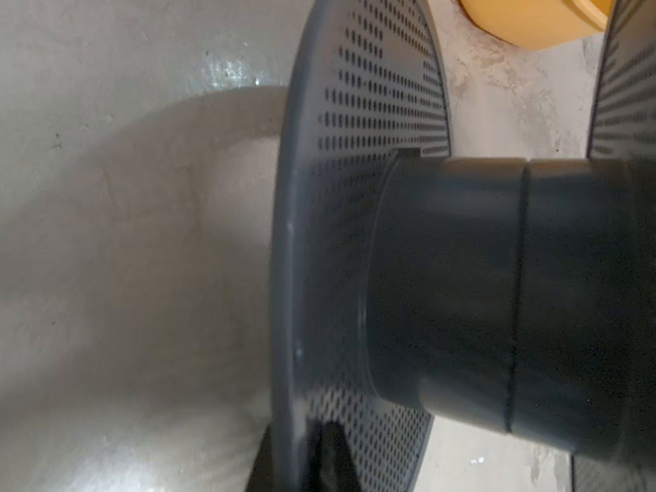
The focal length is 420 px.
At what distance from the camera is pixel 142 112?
0.13m

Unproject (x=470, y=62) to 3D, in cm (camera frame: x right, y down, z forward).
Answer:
(9.3, -11.4, 27.1)

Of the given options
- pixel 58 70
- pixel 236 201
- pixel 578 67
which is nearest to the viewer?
pixel 58 70

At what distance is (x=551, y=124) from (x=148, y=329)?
35.8cm

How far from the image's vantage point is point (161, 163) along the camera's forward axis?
0.427ft

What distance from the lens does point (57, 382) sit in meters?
0.11

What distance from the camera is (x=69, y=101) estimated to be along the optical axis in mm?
113

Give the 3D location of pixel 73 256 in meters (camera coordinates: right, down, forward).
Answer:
(-0.071, 0.003, 0.113)

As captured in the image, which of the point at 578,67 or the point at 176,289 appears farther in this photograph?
the point at 578,67

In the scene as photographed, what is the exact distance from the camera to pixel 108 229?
0.392 ft

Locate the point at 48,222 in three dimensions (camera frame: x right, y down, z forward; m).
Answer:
(-0.077, -0.006, 0.109)

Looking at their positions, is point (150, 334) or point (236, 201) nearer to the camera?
point (150, 334)

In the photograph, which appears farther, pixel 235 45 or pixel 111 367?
pixel 235 45

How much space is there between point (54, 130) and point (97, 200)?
2.1 centimetres

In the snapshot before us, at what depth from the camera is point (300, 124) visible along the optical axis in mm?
70

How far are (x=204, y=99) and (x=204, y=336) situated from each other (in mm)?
76

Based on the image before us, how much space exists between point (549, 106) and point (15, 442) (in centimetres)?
40.2

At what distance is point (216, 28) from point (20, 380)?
4.70 inches

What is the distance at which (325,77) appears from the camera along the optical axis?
0.08 metres

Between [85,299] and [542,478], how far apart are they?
315mm

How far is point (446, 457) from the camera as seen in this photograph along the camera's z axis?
231mm

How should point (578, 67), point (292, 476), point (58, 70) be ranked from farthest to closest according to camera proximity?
point (578, 67) → point (58, 70) → point (292, 476)

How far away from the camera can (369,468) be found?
0.364ft
